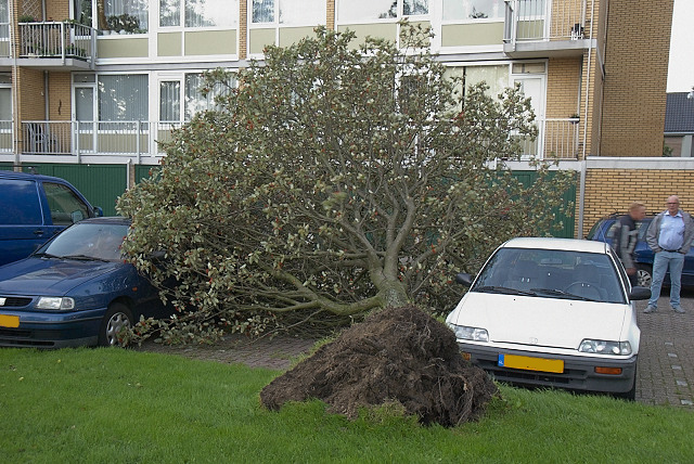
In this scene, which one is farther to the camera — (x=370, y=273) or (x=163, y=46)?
(x=163, y=46)

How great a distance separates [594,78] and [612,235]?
26.1ft

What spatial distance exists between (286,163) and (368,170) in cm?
106

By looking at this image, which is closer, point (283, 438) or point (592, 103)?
point (283, 438)

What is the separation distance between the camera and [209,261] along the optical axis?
8.44 meters

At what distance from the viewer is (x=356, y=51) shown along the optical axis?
30.3 ft

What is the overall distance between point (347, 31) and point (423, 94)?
57.0 inches

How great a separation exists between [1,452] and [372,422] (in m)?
2.42

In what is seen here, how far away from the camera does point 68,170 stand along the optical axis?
21.3 meters

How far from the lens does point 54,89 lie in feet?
73.8

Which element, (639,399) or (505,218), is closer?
(639,399)

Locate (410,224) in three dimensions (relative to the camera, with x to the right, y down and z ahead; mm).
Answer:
(794, -88, 8234)

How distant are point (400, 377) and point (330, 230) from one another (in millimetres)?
3287

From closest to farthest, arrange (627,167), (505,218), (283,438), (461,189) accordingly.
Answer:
1. (283,438)
2. (461,189)
3. (505,218)
4. (627,167)

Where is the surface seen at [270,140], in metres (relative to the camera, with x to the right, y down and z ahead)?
(-0.99, -1.19, 8.55)

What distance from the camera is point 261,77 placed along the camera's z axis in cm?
888

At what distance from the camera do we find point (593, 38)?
54.7 ft

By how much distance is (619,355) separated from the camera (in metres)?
5.55

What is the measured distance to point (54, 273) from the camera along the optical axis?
7.66 metres

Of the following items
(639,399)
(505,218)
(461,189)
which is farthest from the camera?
(505,218)

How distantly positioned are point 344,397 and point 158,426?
1341 millimetres

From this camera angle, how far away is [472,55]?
60.3 feet

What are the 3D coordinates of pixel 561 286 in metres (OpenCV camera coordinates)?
(2.21, 0.56, 6.78)
